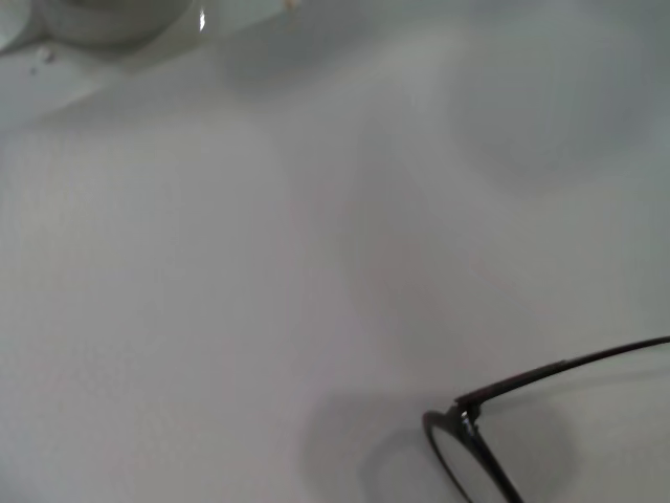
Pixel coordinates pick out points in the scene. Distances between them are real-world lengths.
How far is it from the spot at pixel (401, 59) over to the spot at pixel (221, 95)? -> Roughly 3.4 inches.
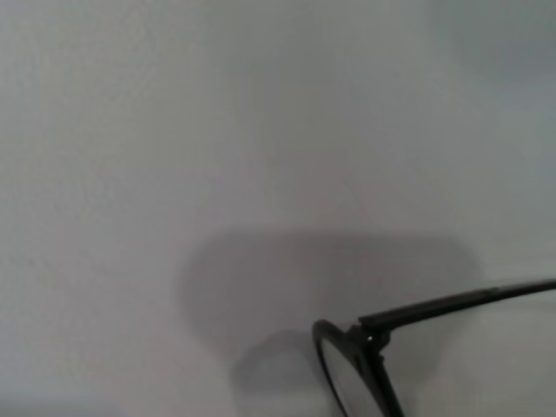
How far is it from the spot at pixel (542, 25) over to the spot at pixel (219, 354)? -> Roughly 6.9 inches.
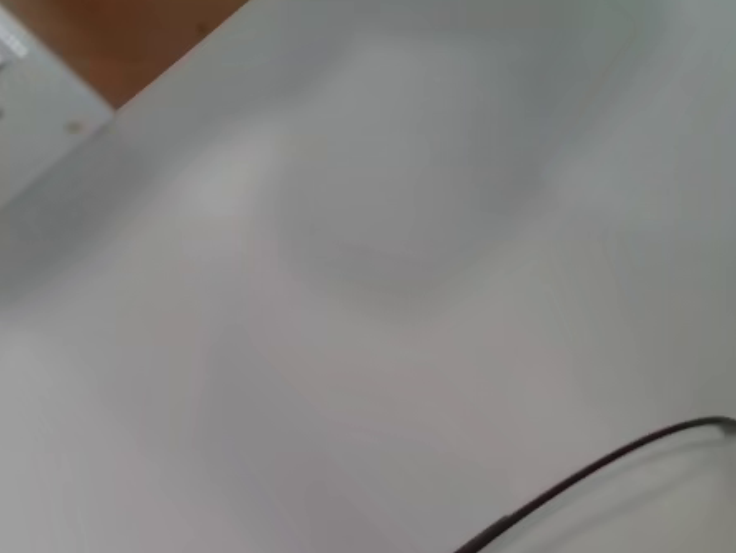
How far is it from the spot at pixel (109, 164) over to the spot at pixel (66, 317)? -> Roughly 2.1 inches.
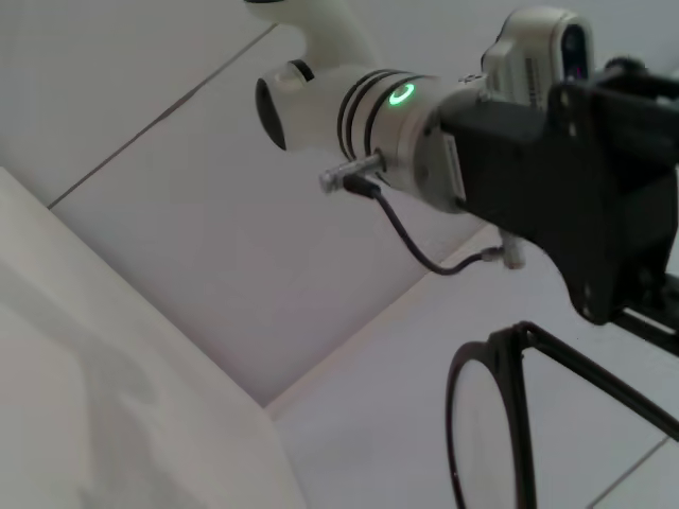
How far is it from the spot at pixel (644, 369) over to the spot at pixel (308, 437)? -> Roughly 14.0 inches.
